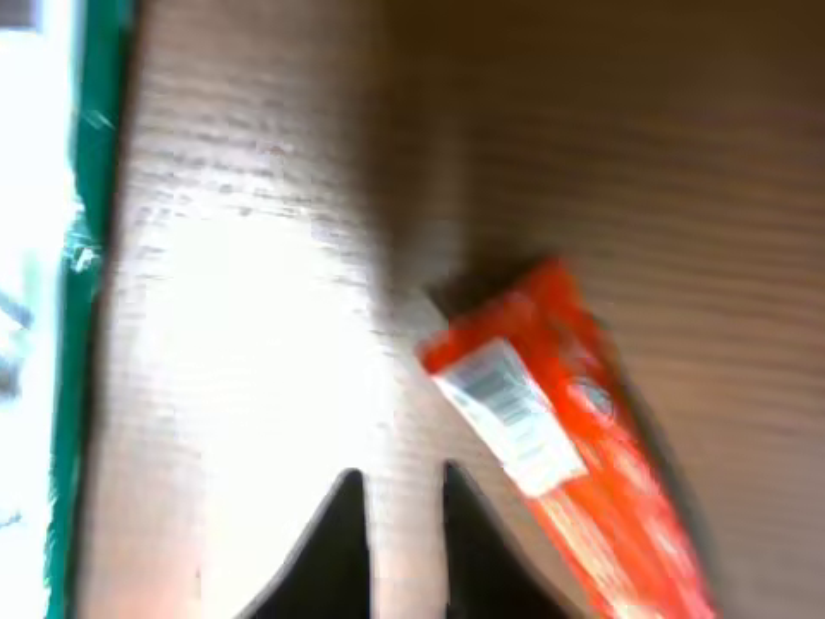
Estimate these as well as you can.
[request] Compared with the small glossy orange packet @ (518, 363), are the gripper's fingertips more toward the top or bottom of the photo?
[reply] Bottom.
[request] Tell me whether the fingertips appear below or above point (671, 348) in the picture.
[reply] Below.
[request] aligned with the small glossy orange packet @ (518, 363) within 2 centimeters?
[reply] Nope.
